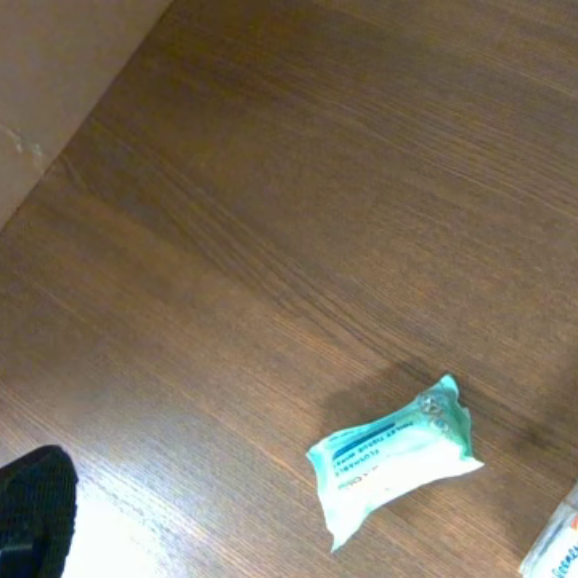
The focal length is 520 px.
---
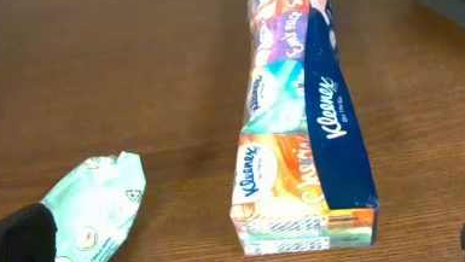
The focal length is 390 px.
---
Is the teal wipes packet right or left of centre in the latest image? left
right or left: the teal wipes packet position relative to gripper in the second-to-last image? right
